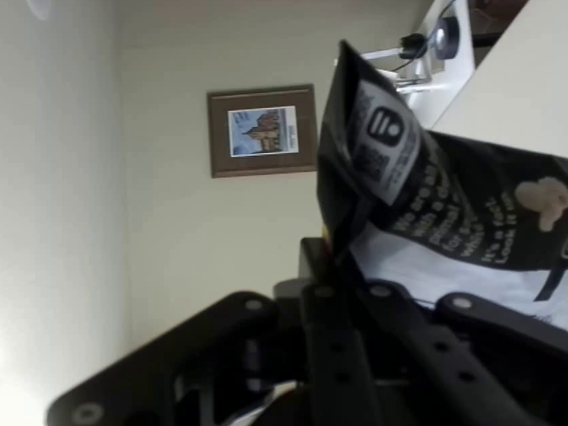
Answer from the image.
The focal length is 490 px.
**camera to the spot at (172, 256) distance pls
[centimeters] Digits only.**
250.6

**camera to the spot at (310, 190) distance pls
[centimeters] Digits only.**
256.6

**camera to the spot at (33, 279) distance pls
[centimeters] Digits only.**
149.6

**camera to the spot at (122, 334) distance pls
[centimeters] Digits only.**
231.4

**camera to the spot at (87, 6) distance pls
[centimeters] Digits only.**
210.1

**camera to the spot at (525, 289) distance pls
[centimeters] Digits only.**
15.6

